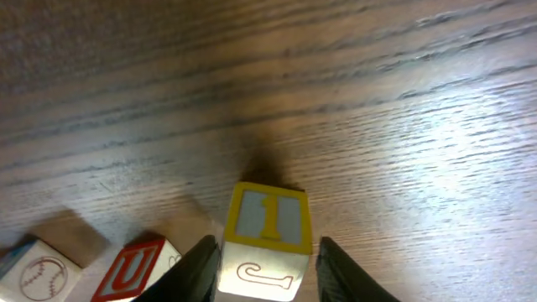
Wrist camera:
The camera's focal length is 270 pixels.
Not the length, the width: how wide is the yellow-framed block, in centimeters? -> about 2.9cm
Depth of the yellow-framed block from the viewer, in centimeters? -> about 8.8cm
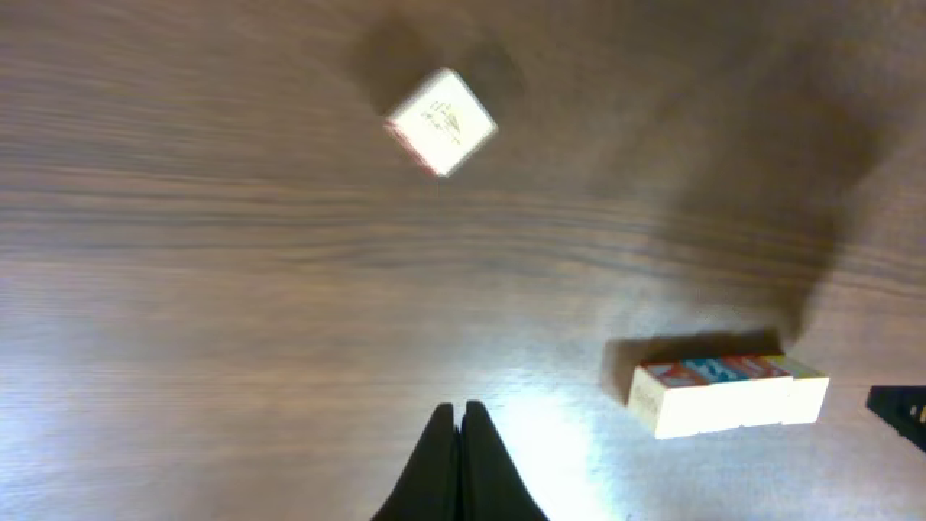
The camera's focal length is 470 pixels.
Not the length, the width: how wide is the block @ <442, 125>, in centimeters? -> about 3.4cm
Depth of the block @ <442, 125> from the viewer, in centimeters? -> about 18.6cm
